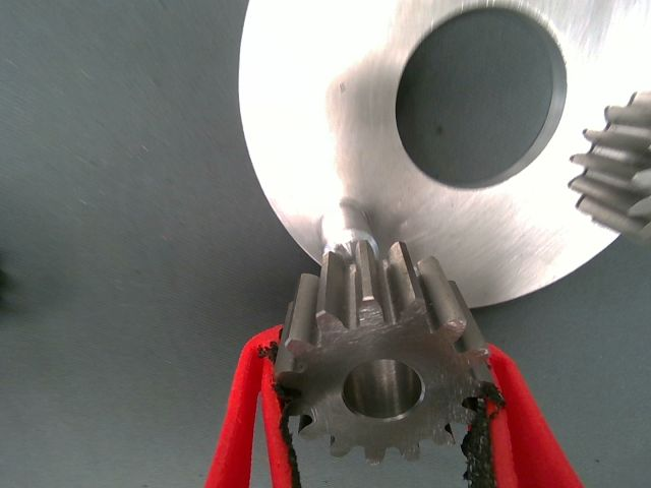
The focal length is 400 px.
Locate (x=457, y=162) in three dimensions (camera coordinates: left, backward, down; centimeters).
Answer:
(-4.1, -12.9, -2.8)

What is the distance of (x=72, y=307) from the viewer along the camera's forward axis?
14.1 cm

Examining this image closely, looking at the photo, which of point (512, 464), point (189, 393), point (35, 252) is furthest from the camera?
point (189, 393)

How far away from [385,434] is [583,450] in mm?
167

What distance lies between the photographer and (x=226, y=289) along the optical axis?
14.2 cm

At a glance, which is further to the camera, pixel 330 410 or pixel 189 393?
pixel 189 393

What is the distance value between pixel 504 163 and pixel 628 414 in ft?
0.469

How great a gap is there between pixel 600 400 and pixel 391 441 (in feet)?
0.484

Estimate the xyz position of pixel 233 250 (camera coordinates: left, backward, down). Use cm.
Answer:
(3.4, -13.6, 0.0)

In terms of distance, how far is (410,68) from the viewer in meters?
0.117

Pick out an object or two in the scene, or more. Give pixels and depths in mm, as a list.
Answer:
- short silver peg (348,227): 107 mm
- small silver-grey metal spur gear (379,351): 74 mm

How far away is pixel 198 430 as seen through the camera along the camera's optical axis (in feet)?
0.553

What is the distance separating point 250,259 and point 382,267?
0.214ft

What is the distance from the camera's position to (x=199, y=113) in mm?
118

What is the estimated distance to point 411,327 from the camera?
72 mm

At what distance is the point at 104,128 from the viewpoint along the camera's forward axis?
11.9 cm

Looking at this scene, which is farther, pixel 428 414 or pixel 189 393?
pixel 189 393

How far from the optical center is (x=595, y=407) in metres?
0.180
